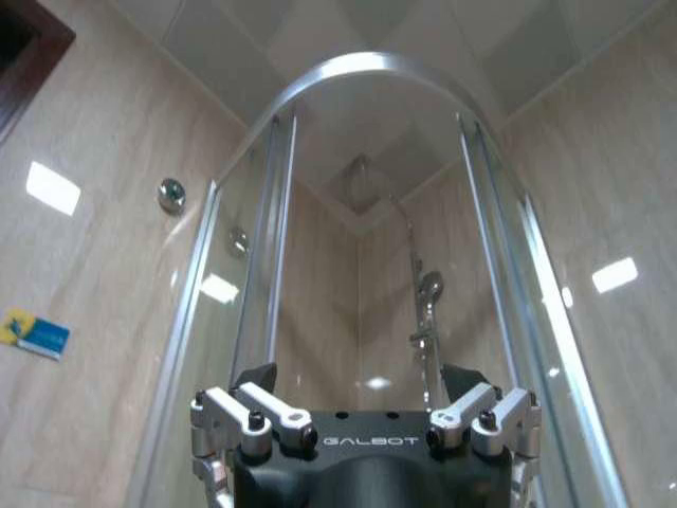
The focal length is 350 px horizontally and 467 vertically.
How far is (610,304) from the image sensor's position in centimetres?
95.6

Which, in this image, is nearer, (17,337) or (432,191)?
(17,337)

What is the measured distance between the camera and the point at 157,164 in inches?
46.08

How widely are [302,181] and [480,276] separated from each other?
87.6 cm

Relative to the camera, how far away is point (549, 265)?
108.8 centimetres

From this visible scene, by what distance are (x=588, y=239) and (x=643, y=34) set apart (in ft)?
1.910

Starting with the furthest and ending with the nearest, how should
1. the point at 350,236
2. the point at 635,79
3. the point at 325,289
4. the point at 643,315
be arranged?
the point at 350,236 → the point at 325,289 → the point at 635,79 → the point at 643,315

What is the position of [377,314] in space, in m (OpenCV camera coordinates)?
(0.163, 0.206, 1.588)

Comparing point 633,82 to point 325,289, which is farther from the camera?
point 325,289

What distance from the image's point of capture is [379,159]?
1562mm

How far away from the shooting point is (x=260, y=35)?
127.8 cm

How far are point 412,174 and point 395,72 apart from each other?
67.9 centimetres

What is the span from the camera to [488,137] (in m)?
1.068

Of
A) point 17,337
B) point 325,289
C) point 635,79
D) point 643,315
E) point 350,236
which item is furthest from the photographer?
point 350,236

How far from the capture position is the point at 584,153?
1164mm

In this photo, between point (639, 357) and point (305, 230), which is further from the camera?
point (305, 230)

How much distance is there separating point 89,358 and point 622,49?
1.800 m

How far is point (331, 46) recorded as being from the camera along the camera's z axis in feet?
4.211

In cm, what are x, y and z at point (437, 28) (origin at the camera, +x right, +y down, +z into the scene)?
(34.1, -60.7, 122.1)

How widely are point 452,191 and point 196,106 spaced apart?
1.102m

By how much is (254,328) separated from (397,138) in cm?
102.3

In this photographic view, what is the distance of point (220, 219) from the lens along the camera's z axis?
123.3 cm

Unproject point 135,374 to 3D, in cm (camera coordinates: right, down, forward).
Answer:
(-55.1, 23.9, 90.9)
